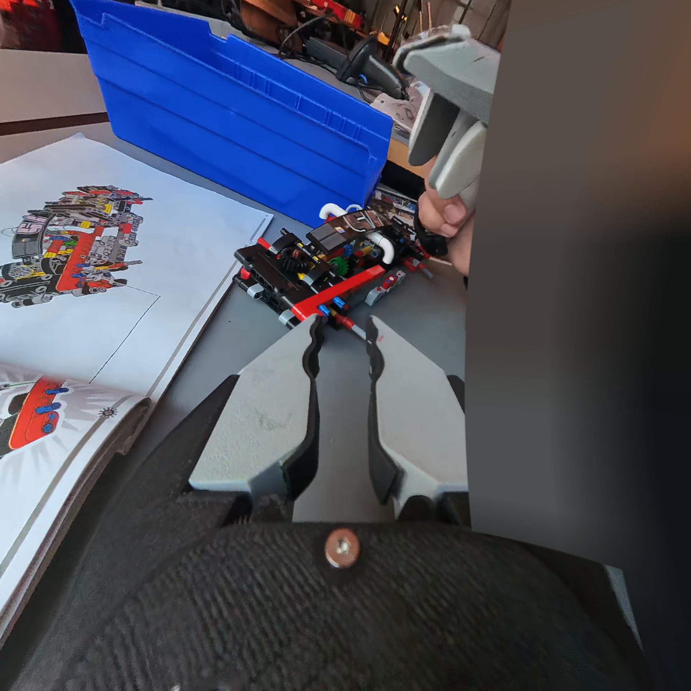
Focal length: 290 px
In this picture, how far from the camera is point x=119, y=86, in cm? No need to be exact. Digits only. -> 28
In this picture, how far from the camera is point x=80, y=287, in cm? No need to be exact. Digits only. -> 18
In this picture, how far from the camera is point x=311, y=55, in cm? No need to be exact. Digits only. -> 78
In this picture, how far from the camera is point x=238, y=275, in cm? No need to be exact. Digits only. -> 22
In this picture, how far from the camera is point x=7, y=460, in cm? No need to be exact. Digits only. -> 10
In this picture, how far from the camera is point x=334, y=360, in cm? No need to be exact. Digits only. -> 22
